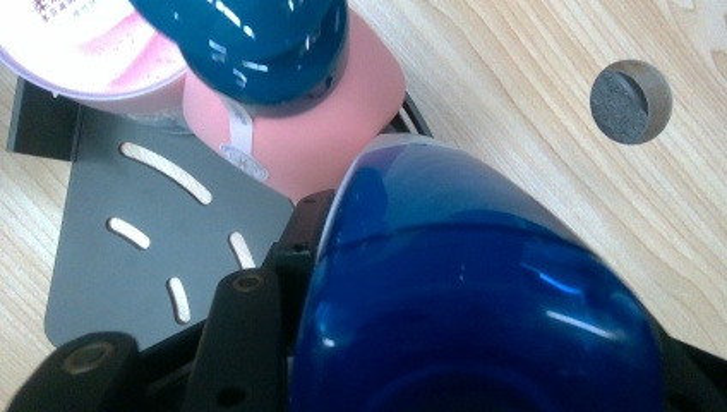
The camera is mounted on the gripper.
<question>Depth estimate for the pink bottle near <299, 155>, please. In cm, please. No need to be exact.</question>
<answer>11</answer>
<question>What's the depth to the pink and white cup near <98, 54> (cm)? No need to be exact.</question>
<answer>13</answer>
